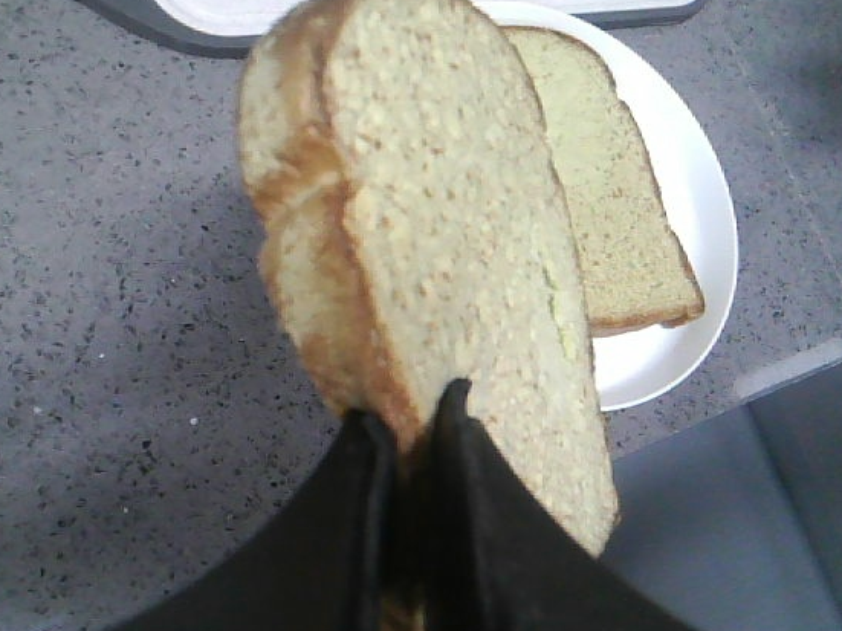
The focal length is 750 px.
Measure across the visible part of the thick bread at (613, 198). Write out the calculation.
Physical span ≈ 13.3 cm
Opposite edges: (566, 36), (650, 325)
Span in pixels = √((650 - 566)² + (325 - 36)²) = 301 px
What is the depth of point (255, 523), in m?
0.252
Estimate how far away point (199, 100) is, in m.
0.292
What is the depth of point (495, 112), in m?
0.160
